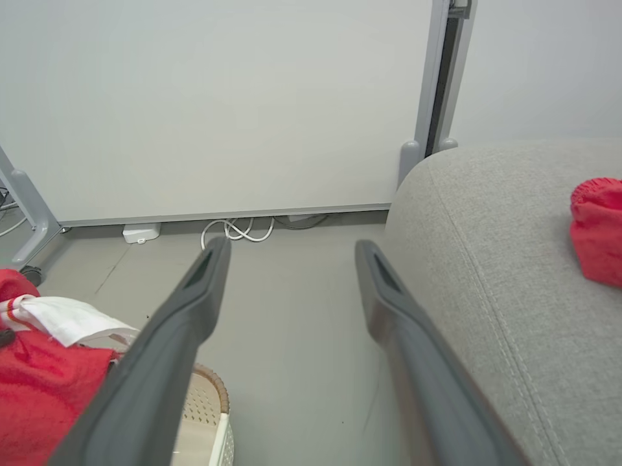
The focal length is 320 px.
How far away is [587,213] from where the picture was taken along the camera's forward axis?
0.23m

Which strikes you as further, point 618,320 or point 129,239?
point 129,239

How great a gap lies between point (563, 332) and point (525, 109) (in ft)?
2.03

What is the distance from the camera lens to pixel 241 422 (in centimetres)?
49.0

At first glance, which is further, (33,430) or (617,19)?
(617,19)

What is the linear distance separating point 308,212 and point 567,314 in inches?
25.13

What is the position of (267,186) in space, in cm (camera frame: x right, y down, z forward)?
(-10.8, -11.3, 76.7)

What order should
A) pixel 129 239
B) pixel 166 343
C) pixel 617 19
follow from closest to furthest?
1. pixel 166 343
2. pixel 617 19
3. pixel 129 239

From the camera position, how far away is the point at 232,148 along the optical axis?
0.70 meters

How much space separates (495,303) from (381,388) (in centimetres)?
35.0

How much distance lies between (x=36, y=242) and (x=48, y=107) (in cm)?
35.6

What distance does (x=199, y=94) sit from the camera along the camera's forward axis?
626 mm

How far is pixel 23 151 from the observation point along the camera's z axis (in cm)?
69.3

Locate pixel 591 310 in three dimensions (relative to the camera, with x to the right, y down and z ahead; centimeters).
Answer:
(18.3, 5.1, 20.9)

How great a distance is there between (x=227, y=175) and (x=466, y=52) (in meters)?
0.55

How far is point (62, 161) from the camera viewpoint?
71.4 cm

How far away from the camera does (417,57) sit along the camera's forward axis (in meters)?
0.59

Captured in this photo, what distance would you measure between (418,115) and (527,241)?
47.3 centimetres

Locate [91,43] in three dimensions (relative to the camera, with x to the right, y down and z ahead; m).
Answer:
(-0.420, -0.363, 0.561)

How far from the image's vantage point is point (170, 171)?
0.74 m

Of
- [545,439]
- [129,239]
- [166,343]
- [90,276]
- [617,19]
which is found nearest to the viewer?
[166,343]

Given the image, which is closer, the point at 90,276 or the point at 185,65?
the point at 185,65

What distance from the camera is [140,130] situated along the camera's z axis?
2.200 feet
